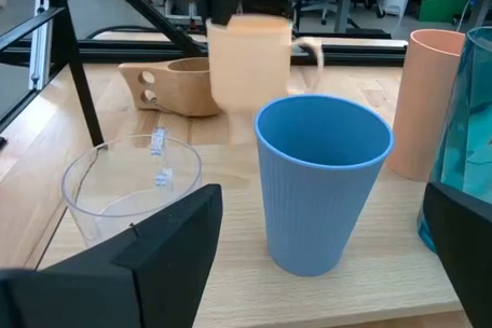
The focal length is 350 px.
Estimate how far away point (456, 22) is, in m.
3.656
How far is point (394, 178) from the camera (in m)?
0.342
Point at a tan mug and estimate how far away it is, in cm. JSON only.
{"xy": [249, 44], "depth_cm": 33.7}
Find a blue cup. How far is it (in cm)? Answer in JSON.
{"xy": [324, 137], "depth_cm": 25.0}
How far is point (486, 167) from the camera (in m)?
0.211
